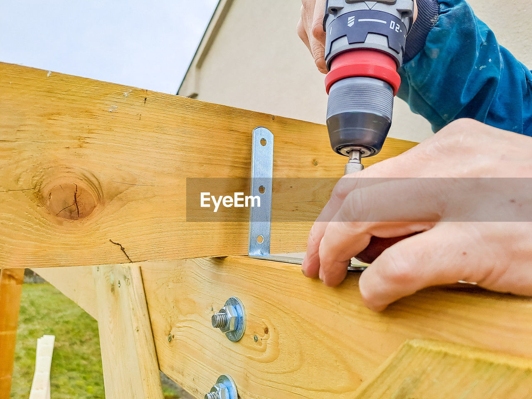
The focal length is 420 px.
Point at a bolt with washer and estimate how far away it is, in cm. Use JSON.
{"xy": [231, 319], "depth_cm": 28.9}
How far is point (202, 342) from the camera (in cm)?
34.2
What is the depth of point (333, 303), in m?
0.211
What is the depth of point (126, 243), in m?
0.280
